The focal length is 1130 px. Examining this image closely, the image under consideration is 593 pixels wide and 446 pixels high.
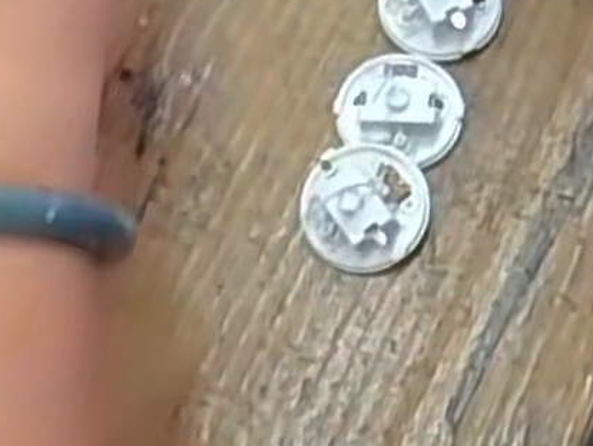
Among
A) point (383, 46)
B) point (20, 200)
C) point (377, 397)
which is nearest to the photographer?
point (20, 200)

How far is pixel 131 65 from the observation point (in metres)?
0.368

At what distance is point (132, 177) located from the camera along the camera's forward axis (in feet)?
1.166

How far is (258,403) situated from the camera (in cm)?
32.9

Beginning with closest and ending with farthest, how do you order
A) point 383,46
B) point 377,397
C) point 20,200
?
point 20,200, point 377,397, point 383,46

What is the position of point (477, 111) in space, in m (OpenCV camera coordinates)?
(0.057, -0.035, 0.351)

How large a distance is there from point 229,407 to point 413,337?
5.6 centimetres

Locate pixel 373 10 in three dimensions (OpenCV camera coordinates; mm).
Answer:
(25, -69, 366)

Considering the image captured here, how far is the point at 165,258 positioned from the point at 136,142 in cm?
3.9

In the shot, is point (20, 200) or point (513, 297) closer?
point (20, 200)

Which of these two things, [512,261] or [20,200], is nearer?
[20,200]

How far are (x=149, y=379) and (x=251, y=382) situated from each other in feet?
0.094

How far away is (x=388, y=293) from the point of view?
1.104 ft

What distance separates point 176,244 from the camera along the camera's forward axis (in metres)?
0.348

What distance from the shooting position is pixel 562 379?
0.323 m

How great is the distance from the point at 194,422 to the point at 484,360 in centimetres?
8.5

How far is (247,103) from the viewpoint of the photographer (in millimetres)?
362

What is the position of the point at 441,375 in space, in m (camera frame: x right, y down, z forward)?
(0.042, 0.044, 0.327)

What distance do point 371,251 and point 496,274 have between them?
3.9 centimetres

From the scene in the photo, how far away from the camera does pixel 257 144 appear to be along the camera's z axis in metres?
0.355

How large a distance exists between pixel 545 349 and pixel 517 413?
0.068 ft

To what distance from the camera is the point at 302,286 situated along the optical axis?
13.37 inches

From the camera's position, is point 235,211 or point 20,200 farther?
point 235,211
